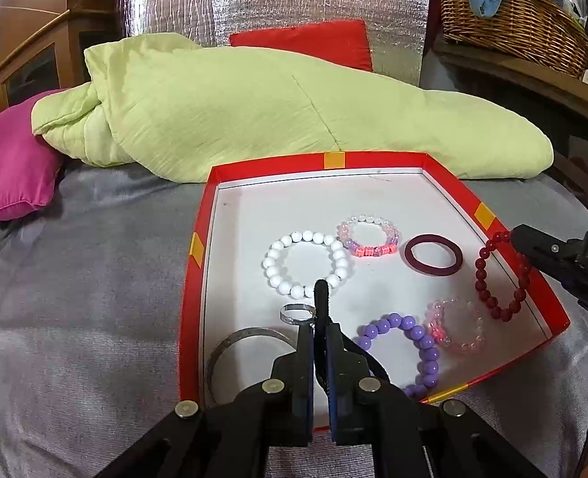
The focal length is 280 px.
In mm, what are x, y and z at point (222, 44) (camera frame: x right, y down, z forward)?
(-234, -615, 688)

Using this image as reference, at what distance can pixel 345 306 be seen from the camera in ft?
0.597

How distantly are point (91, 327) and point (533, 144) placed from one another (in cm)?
62.2

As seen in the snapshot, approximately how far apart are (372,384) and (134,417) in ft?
0.509

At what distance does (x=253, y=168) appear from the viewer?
301mm

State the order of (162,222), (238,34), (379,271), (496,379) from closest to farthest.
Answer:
1. (496,379)
2. (379,271)
3. (162,222)
4. (238,34)

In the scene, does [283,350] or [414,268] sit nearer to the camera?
[283,350]

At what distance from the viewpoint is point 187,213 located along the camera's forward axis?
28.6 centimetres

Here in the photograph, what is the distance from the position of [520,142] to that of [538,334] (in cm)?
33.2

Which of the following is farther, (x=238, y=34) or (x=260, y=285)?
(x=238, y=34)

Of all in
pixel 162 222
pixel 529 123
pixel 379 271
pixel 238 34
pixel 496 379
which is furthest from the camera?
pixel 238 34

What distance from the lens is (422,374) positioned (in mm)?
139

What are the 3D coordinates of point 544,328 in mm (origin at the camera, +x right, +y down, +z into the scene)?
(199, 67, 142)

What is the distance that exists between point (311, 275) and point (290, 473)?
0.138 m

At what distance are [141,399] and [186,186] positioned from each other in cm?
26.3

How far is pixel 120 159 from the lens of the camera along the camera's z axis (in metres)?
0.312

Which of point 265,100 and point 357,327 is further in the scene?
point 265,100

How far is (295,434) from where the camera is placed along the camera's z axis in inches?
2.31

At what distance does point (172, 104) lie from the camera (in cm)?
27.0

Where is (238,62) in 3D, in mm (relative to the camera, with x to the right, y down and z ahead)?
(-72, -217, 284)

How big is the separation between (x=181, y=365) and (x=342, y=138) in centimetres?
29.1

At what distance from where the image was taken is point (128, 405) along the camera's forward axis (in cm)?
13.2

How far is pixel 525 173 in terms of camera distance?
0.331m
